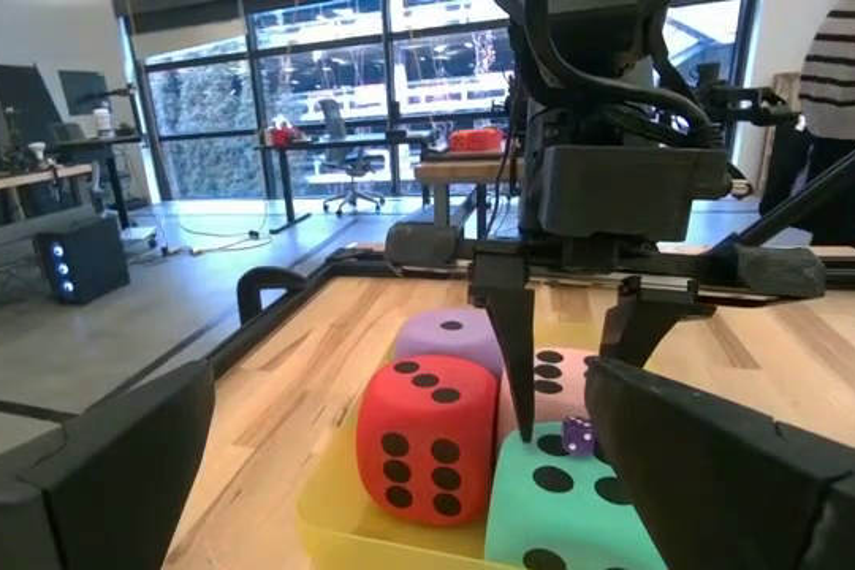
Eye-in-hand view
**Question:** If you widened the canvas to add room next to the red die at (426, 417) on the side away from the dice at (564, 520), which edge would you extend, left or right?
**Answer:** Left

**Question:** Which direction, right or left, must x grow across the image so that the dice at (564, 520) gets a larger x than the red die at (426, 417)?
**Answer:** Right

